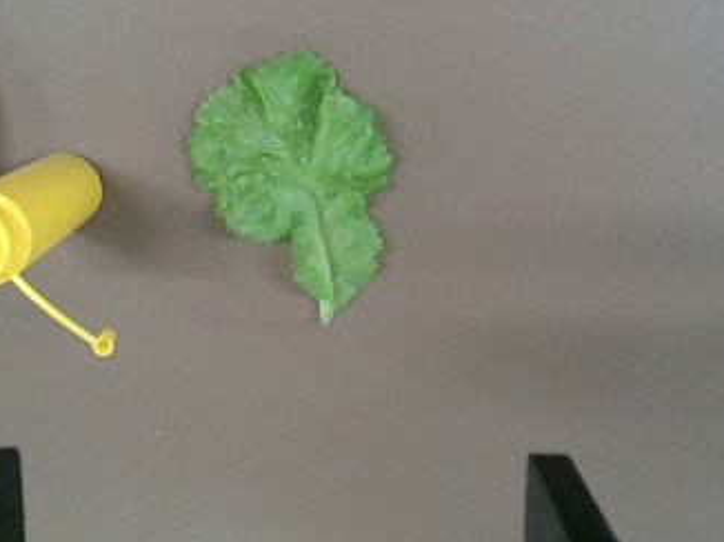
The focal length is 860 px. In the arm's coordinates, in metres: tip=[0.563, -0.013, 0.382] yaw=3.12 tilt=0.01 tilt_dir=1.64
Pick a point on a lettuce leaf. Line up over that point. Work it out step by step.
Lettuce leaf: at (292, 156)
Where the gripper would land: (314, 181)
Gap right in the image ≈ -0.013 m
Gap up in the image ≈ 0.015 m
Image right, in the arm's axes = (cos(yaw), sin(yaw)) = (cos(3.12), sin(3.12)) = (-1.000, 0.022)
Image up, in the arm's axes = (-sin(yaw), cos(yaw)) = (-0.022, -1.000)
Move = gap right × image right + gap up × image up = -0.013 × (-1.000, 0.022) + 0.015 × (-0.022, -1.000) = (0.013, -0.015) m
New position = tip + move = (0.563, -0.013) + (0.013, -0.015) = (0.576, -0.028) m
Distance to move = √(0.013² + (-0.015)²) = 0.01985 m
Already lined up (within 0.02 m)? 0.01985 < 0.02, so yes
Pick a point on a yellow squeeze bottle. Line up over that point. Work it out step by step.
Yellow squeeze bottle: at (5, 223)
Where the gripper would land: (314, 181)
Gap right in the image ≈ -0.141 m
Gap up in the image ≈ 0.001 m
Image right, in the arm's axes = (cos(yaw), sin(yaw)) = (cos(3.12), sin(3.12)) = (-1.000, 0.022)
Image up, in the arm's axes = (-sin(yaw), cos(yaw)) = (-0.022, -1.000)
Move = gap right × image right + gap up × image up = -0.141 × (-1.000, 0.022) + 0.001 × (-0.022, -1.000) = (0.141, -0.004) m
New position = tip + move = (0.563, -0.013) + (0.141, -0.004) = (0.704, -0.017) m
Distance to move = √(0.141² + (-0.004)²) = 0.141 m
Already lined up (within 0.02 m)? 0.141 ≥ 0.02, so no
